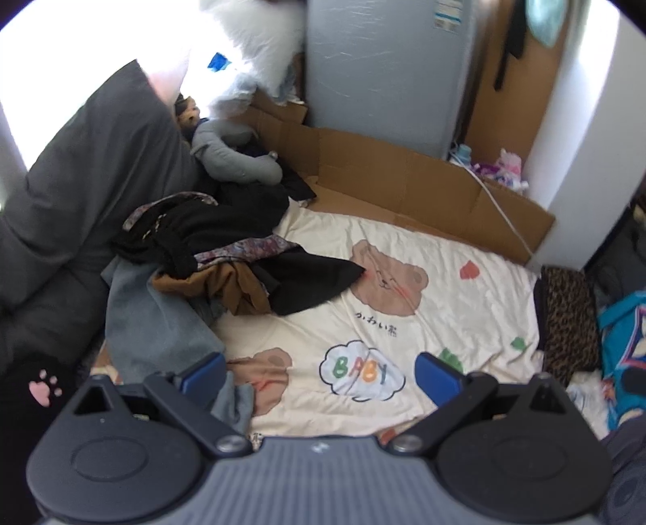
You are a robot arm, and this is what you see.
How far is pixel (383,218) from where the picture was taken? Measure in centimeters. approximately 88.2 centimeters
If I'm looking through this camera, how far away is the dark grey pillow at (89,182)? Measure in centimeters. approximately 47.3 centimeters
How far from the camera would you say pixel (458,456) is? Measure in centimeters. approximately 5.0 centimeters
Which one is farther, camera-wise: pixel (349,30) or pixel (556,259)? pixel (556,259)
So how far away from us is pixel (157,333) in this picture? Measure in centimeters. approximately 50.7 centimeters
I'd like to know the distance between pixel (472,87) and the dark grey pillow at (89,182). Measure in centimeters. approximately 115.9 centimeters
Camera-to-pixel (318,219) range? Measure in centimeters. approximately 82.7 centimeters
